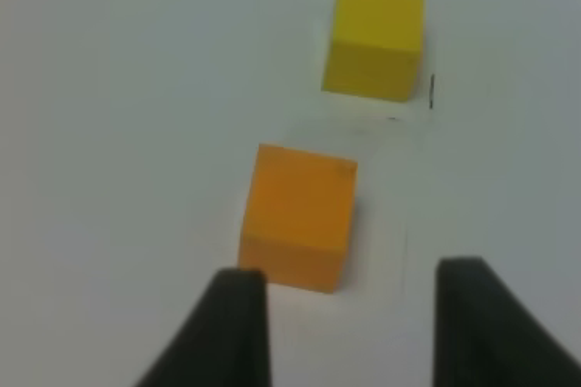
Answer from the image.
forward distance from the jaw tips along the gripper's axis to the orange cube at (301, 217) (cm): 21
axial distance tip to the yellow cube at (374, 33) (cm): 29
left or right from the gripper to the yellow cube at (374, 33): right
